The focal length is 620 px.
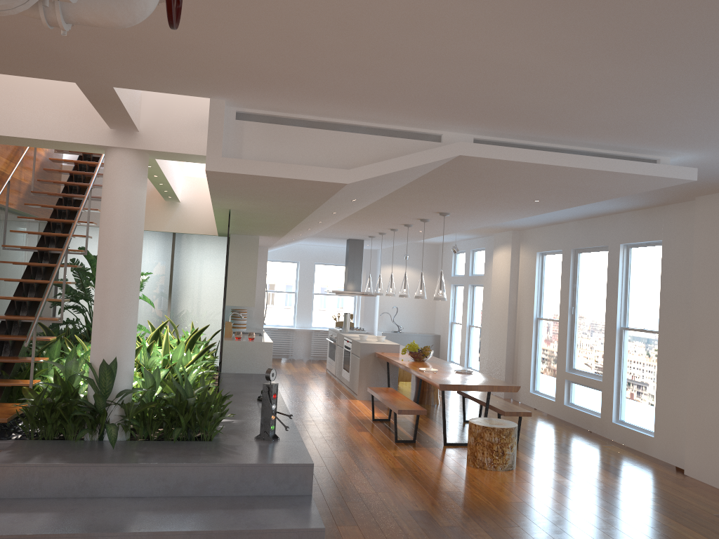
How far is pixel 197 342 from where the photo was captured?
24.2 ft

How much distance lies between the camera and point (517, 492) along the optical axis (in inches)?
204

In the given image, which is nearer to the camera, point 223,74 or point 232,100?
point 223,74

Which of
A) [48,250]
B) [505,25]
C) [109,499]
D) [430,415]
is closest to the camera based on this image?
[505,25]

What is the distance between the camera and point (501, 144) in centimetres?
434

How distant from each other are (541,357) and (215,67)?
7392 mm

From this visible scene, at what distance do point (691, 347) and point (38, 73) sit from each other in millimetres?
5939

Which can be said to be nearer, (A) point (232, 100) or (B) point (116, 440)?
(A) point (232, 100)

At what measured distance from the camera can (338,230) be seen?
9889 millimetres

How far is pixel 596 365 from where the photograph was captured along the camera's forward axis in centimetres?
792

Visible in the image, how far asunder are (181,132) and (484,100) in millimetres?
2458

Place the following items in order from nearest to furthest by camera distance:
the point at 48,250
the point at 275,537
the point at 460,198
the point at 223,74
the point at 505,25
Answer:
the point at 505,25
the point at 223,74
the point at 275,537
the point at 460,198
the point at 48,250

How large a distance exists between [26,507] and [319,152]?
2.85m

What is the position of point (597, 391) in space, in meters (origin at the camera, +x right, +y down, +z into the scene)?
(3.00, 1.55, 7.87)

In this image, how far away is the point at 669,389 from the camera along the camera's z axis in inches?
256

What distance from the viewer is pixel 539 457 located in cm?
637

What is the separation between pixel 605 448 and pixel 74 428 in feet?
17.9

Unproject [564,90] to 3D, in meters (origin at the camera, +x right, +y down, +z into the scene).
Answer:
(1.07, -0.94, 3.25)

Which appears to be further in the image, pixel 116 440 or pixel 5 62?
pixel 116 440

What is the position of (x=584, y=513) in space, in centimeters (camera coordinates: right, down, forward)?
(172, 186, 475)

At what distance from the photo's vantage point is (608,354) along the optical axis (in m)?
7.56

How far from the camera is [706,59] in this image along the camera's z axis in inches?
108

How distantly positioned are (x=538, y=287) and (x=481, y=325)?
2.09 metres
